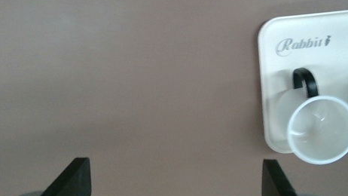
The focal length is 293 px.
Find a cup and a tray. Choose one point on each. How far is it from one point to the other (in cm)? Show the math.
Cup: at (322, 130), depth ~ 47.1 cm
Tray: at (343, 31), depth ~ 46.0 cm
Offset in the image plane ~ 16.1 cm
Depth offset = 47.1 - 46.0 = 1.1 cm
Straight-line distance = sqrt(offset in the image plane**2 + depth offset**2) = sqrt(16.1**2 + 1.1**2) = 16.1 cm
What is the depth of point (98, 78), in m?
0.472
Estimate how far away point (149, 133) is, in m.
0.484
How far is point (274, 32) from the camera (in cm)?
45.9
